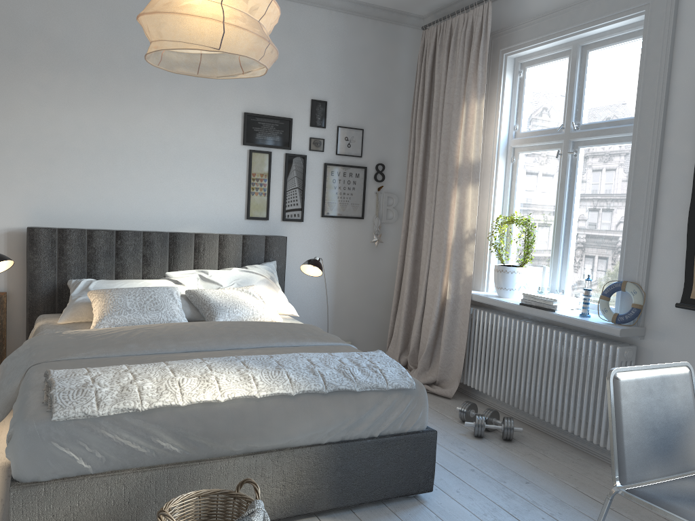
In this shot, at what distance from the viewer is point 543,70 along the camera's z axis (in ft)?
12.8

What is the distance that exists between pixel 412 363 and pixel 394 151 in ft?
5.62

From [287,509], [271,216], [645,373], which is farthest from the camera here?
[271,216]

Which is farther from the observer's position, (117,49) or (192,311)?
(117,49)

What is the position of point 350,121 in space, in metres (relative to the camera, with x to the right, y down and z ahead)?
(0.02, -1.17, 4.68)

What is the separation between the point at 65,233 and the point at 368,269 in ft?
7.40

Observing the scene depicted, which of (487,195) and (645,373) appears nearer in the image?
(645,373)

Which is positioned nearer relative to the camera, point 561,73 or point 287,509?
point 287,509

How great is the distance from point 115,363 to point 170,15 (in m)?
1.70

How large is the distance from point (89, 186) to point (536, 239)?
9.64 feet

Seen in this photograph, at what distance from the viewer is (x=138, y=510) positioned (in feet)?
6.90

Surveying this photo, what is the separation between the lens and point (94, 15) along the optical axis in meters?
3.82

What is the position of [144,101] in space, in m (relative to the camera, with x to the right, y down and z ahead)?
(-1.35, -1.13, 4.01)

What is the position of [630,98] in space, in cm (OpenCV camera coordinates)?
(155, -95, 331)

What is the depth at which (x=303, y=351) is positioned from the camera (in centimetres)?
299

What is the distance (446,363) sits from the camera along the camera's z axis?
4.21 meters

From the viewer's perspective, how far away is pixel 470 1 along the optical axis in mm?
4256

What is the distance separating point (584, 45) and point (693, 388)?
7.48 feet

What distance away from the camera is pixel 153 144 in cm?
407

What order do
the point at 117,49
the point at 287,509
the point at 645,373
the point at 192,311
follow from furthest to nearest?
1. the point at 117,49
2. the point at 192,311
3. the point at 287,509
4. the point at 645,373

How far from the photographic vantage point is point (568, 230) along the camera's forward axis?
12.0ft

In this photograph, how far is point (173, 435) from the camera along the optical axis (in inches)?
83.3

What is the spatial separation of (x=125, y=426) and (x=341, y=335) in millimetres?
2898
